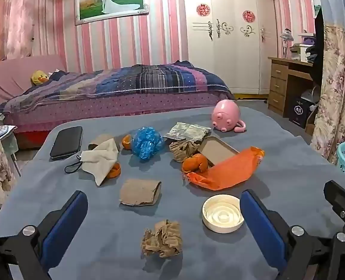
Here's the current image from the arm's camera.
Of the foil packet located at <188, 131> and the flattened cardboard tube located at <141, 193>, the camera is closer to the flattened cardboard tube.
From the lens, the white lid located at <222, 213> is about 24.1 cm away.
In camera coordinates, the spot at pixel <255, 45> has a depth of 247.7 cm.
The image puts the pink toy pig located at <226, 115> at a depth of 46.9 cm.
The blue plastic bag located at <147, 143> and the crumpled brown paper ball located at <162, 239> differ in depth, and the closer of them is the crumpled brown paper ball.
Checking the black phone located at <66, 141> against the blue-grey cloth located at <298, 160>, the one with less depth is the blue-grey cloth.
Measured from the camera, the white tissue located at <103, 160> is 32.8 cm away.
